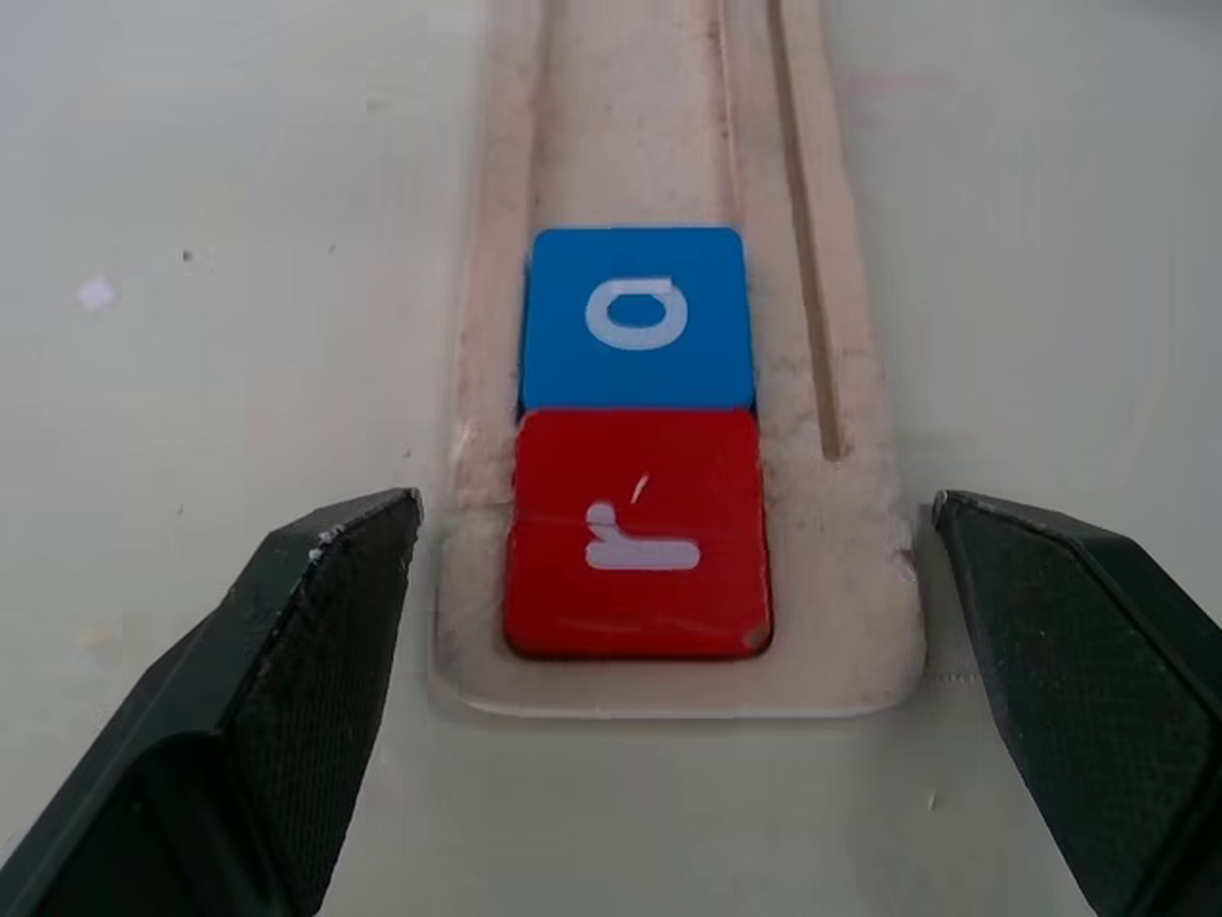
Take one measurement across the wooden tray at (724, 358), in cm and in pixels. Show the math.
Physical size ≈ 6.2 cm
Opposite edges: (457, 358), (877, 358)
Size in the image = 877 - 457 = 420 px
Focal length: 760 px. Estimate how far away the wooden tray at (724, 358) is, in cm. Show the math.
Depth = focal length · physical size / size in the image = 760 · 6.2 / 420 = 11.2 cm
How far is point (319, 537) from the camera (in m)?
0.074
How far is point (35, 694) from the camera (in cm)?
9.7
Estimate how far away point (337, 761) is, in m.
0.075
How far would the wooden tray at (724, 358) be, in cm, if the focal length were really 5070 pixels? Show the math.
Depth = focal length · physical size / size in the image = 5070 · 6.2 / 420 = 74.8 cm
